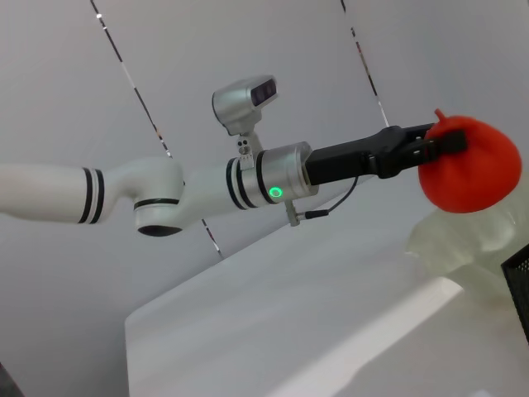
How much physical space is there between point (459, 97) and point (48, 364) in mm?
821

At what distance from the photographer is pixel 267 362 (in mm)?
549

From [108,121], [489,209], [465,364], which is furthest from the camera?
[108,121]

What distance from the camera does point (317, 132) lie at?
0.950 m

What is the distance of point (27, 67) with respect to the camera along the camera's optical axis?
807mm

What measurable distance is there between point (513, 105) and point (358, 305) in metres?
0.336

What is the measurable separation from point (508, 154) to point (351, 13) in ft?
1.828

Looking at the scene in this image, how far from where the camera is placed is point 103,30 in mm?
825

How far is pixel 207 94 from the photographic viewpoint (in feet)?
2.908

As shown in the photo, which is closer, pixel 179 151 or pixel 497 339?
pixel 497 339

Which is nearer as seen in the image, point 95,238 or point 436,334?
point 436,334

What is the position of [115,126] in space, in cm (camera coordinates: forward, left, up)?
(85.6, 26.3, 12.5)

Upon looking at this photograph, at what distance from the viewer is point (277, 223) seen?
96.4 cm

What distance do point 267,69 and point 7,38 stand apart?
42.5cm

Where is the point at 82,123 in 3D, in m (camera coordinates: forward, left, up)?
(0.842, 0.312, 0.127)

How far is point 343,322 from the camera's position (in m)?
0.557

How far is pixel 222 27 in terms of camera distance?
870 mm
